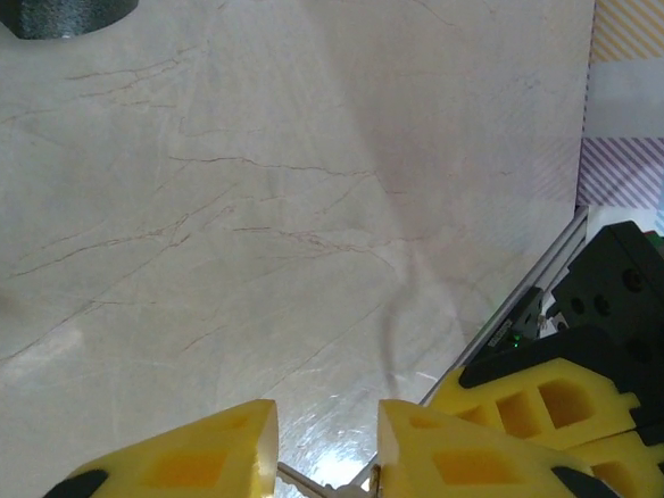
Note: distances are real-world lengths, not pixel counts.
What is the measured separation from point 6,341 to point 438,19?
0.23 metres

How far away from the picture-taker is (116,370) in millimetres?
128

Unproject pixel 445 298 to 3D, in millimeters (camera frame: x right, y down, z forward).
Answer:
(75, 33, 295)

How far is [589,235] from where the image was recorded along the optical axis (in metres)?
0.61

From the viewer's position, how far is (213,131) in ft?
0.46

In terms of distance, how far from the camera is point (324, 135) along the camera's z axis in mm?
180

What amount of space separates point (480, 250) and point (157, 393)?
0.831 feet

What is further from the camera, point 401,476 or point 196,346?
point 196,346

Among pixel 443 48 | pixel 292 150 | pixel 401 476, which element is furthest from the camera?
pixel 443 48

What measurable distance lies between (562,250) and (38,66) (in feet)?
1.79

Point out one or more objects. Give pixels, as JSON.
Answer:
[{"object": "key", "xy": [329, 497]}]

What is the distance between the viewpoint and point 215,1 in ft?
0.44

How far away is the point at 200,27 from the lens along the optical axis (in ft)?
0.43

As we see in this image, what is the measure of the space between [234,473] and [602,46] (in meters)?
0.63

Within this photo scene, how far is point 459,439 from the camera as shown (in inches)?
2.82

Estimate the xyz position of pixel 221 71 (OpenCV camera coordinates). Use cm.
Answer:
(-3.5, -5.6, 13.9)

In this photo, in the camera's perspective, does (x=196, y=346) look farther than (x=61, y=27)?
Yes

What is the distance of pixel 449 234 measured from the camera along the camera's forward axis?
28.4cm
